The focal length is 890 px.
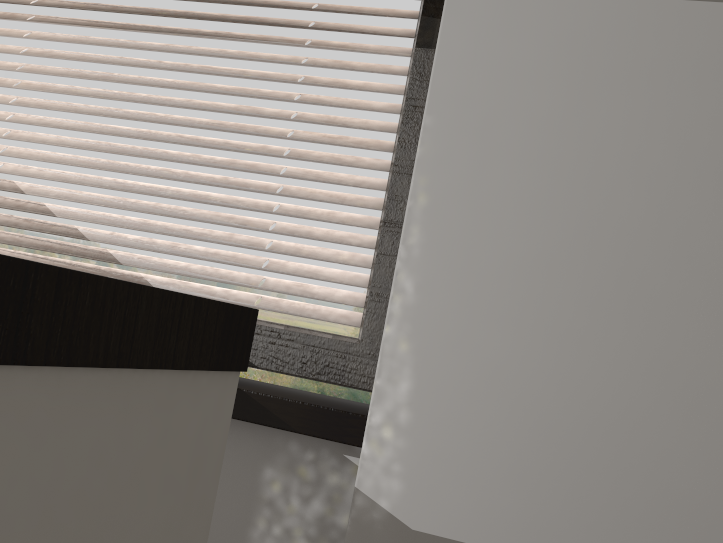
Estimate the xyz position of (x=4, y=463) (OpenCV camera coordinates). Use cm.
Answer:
(-18, 10, 45)

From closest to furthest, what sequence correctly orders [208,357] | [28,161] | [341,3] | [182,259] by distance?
1. [208,357]
2. [28,161]
3. [182,259]
4. [341,3]

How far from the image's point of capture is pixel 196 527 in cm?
70

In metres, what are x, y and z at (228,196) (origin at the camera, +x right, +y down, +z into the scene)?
(-0.25, -0.14, 1.67)

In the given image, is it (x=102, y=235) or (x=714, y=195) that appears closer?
(x=714, y=195)

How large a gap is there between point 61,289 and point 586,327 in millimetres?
840

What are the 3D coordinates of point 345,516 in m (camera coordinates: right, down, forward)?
(-0.02, 0.37, 1.34)

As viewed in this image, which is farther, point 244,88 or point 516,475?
point 244,88

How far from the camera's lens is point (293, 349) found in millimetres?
1550

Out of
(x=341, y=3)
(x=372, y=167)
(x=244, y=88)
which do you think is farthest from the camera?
(x=341, y=3)

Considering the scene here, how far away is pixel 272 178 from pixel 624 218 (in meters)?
10.7

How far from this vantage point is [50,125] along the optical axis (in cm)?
177

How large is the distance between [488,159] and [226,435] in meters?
0.65

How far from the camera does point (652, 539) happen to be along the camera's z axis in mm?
1120

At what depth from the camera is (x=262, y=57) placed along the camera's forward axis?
167 cm

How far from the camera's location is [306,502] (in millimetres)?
1353

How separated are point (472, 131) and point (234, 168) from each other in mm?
566

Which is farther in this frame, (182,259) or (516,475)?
(182,259)

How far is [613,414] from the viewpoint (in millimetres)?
1150

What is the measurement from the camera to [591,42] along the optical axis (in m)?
1.21

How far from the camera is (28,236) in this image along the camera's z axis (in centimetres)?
178

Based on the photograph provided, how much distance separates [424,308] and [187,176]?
2.17 feet

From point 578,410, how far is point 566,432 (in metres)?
0.03
